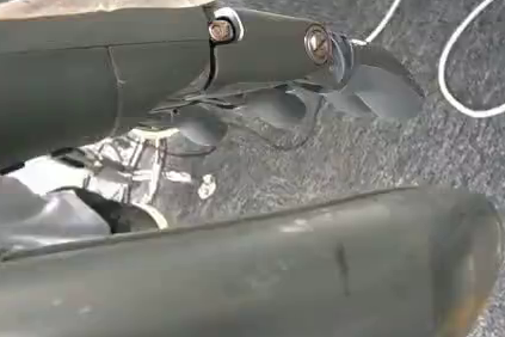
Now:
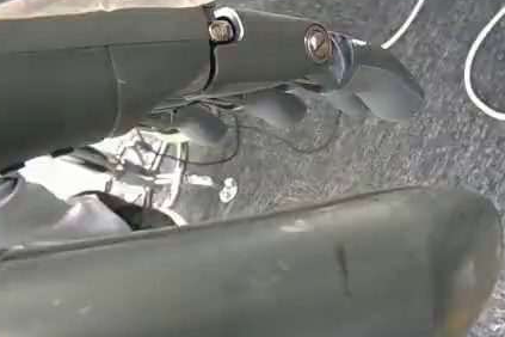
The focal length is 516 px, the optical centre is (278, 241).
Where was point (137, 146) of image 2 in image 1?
[116, 142]
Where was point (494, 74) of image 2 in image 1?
[467, 73]
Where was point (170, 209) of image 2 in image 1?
[148, 205]
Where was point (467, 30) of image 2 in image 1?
[441, 30]
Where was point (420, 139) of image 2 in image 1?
[396, 135]
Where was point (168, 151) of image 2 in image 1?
[147, 147]
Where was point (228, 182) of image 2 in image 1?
[207, 178]
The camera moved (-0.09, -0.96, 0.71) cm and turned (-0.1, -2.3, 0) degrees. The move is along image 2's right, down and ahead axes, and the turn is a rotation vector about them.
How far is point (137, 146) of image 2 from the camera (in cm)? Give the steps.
In image 1: (116, 142)
Lens distortion: small
Corrected for the turn = (116, 142) rotated by (0.1, 2.3, 0) degrees = (138, 142)
Shift in y = 142 - 146 = -4 px, too small to triangulate
Depth by eye ~ 113.5 cm
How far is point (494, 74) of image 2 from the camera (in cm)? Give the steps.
In image 1: (467, 73)
Lens distortion: small
Corrected for the turn = (467, 73) rotated by (0.1, 2.3, 0) degrees = (491, 69)
Shift in y = 69 - 74 = -5 px, too small to triangulate
Depth by eye ~ 69.4 cm
